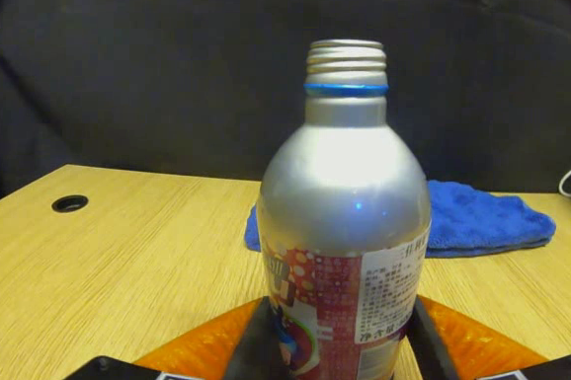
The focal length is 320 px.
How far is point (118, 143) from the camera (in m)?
0.447
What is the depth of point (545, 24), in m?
0.353
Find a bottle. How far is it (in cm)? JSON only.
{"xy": [341, 205], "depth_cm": 9.1}
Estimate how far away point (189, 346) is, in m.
0.092
